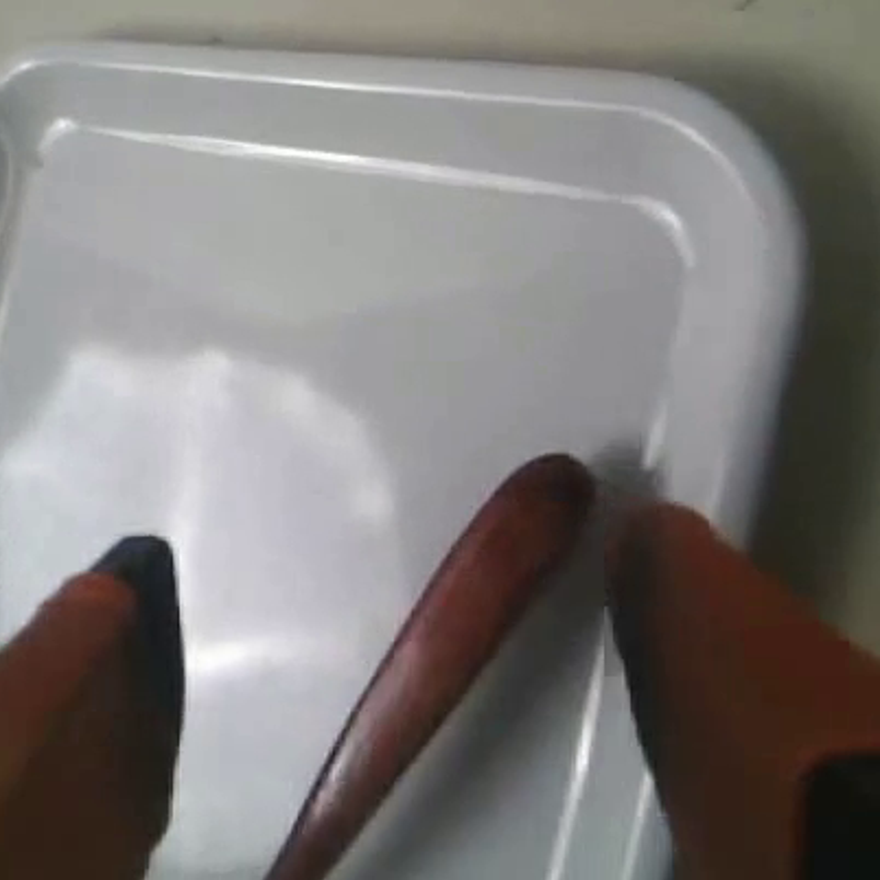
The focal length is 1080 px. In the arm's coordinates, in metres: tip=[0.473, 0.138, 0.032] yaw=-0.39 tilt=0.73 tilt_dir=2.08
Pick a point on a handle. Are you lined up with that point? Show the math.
Handle: at (447, 657)
Spot straight below the gripper: (556, 574)
Offset right in the picture ≈ -0.016 m
Offset up in the picture ≈ -0.013 m
Picture right, in the arm's axes = (cos(yaw), sin(yaw)) = (cos(-0.39), sin(-0.39)) = (0.925, -0.380)
Picture up, in the arm's axes = (-sin(yaw), cos(yaw)) = (0.380, 0.925)
Move = offset right × picture right + offset up × picture up = -0.016 × (0.925, -0.380) + (-0.013) × (0.380, 0.925) = (-0.020, -0.006) m
Goal = tip + move = (0.473, 0.138) + (-0.020, -0.006) = (0.453, 0.132) m
Distance to move = √((-0.020)² + (-0.006)²) = 0.021 m
Lined up (within 0.02 m)? 0.021 ≥ 0.02, so no
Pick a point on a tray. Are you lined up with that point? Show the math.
Tray: at (307, 274)
Spot straight below the gripper: (556, 574)
Offset right in the picture ≈ -0.055 m
Offset up in the picture ≈ 0.047 m
Picture right, in the arm's axes = (cos(yaw), sin(yaw)) = (cos(-0.39), sin(-0.39)) = (0.925, -0.380)
Picture up, in the arm's axes = (-sin(yaw), cos(yaw)) = (0.380, 0.925)
Move = offset right × picture right + offset up × picture up = -0.055 × (0.925, -0.380) + 0.047 × (0.380, 0.925) = (-0.033, 0.064) m
Goal = tip + move = (0.473, 0.138) + (-0.033, 0.064) = (0.440, 0.202) m
Distance to move = √((-0.033)² + 0.064²) = 0.072 m
Lined up (within 0.02 m)? 0.072 ≥ 0.02, so no
